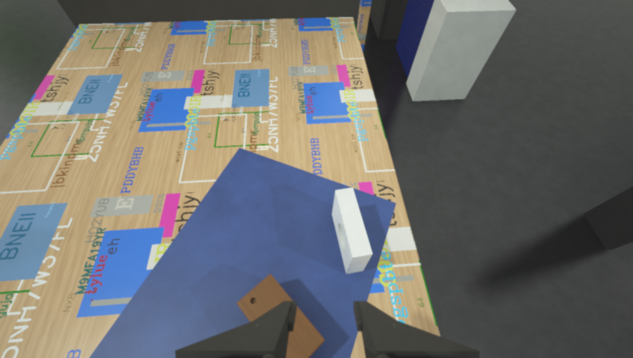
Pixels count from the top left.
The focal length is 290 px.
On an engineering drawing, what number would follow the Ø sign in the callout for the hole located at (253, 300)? 6 millimetres.
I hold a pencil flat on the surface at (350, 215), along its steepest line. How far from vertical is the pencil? 90°.
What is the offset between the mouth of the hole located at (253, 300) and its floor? 4 millimetres.
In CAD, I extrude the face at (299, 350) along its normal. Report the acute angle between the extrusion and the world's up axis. 0°.
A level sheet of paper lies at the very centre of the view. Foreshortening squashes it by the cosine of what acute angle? 33°.
